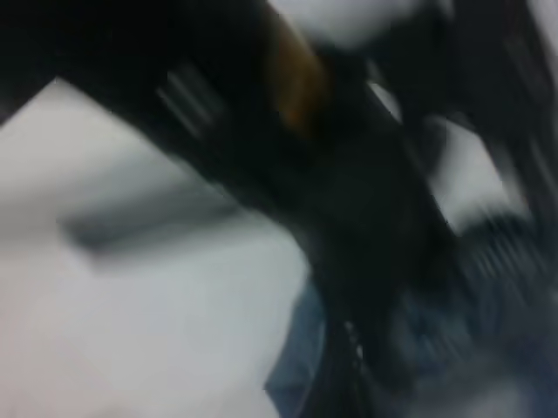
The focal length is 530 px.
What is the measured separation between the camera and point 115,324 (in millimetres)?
573

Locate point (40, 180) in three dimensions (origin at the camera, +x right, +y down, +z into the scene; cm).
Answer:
(-30.8, -4.4, 70.5)

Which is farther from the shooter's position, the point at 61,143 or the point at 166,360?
the point at 61,143

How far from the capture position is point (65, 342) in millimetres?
583

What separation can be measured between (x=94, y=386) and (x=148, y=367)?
0.202ft

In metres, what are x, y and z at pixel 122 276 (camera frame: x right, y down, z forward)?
(-0.171, 0.071, 0.601)

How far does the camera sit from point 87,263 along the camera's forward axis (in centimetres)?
62.7

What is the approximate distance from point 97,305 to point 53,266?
0.303ft

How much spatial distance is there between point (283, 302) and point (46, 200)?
1.184 feet

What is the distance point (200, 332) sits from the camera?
535 millimetres

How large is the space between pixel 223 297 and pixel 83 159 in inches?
11.46

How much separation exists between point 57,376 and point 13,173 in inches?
12.02

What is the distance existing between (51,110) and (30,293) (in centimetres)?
27.8

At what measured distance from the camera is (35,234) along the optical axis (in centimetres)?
67.7

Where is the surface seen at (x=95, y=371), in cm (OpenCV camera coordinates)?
(-18.5, 16.4, 55.4)

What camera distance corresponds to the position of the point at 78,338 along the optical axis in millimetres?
581

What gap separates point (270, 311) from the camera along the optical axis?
52.0 cm

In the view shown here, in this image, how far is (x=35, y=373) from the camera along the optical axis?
576mm

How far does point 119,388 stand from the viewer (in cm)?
53.4

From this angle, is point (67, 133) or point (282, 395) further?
point (67, 133)
